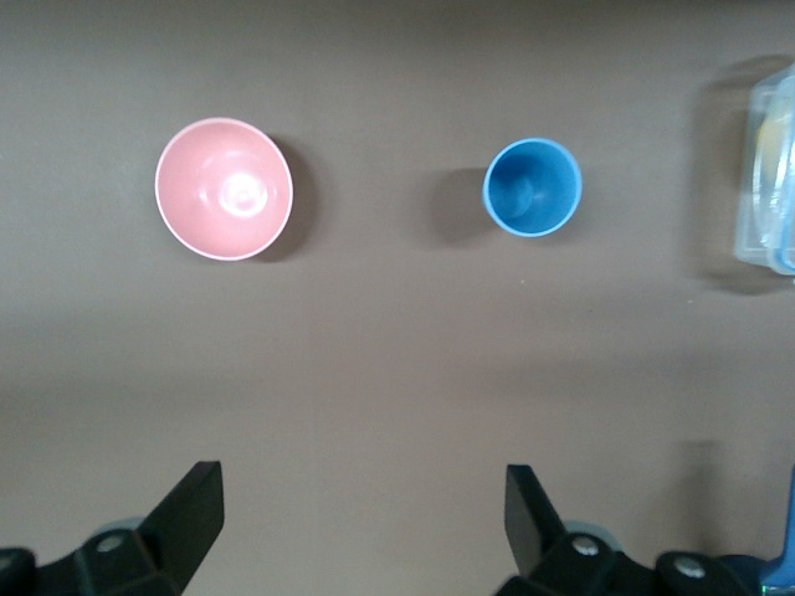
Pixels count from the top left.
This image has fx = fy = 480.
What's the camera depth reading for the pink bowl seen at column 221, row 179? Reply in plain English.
The depth at the pink bowl seen at column 221, row 179 is 20.0 inches.
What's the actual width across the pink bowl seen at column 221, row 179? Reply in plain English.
To fit around the pink bowl seen at column 221, row 179, the fingers should spread 5.3 inches.
